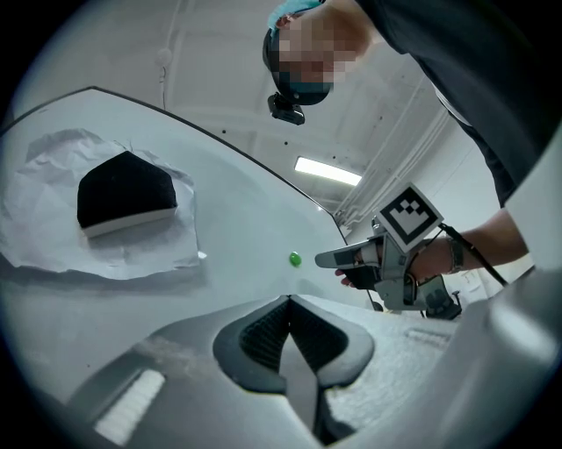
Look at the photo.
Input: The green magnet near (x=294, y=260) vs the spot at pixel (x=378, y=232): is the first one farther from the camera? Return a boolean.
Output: true
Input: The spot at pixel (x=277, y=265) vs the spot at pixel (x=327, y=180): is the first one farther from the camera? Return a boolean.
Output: false
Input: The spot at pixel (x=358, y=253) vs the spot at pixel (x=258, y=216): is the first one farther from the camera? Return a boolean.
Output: false
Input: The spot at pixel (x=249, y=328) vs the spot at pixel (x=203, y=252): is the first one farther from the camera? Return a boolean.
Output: false
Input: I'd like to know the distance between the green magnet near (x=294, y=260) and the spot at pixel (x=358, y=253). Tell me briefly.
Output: 13.1 centimeters
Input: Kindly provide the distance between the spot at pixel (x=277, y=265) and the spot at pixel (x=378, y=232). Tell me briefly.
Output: Estimated: 16.7 centimeters.
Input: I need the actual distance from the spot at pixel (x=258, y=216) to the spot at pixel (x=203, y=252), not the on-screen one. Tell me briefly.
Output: Close to 14.3 centimeters.
